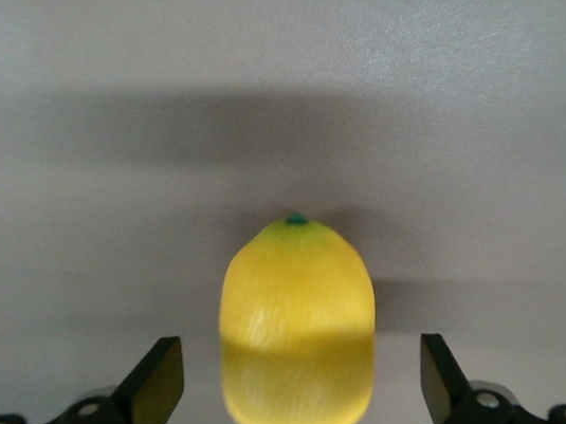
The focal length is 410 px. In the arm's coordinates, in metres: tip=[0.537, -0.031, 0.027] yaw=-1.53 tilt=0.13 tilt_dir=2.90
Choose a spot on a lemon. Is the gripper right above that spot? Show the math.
Lemon: pixel (297, 331)
Going straight down, the gripper lands at: (301, 343)
Error right in the image: about 0.002 m
Error up in the image: about 0.024 m
Image right, in the arm's axes = (cos(yaw), sin(yaw)) = (cos(-1.53), sin(-1.53)) = (0.041, -0.999)
Image up, in the arm's axes = (-sin(yaw), cos(yaw)) = (0.999, 0.041)
Move = error right * image right + error up * image up = 0.002 * (0.041, -0.999) + 0.024 * (0.999, 0.041) = (0.024, -0.001) m
New position = tip + move = (0.537, -0.031) + (0.024, -0.001) = (0.561, -0.032) m
Distance to move = sqrt(0.024^2 + (-0.001)^2) = 0.024 m
Lined up (within 0.02 m)? 0.024 >= 0.02, so no
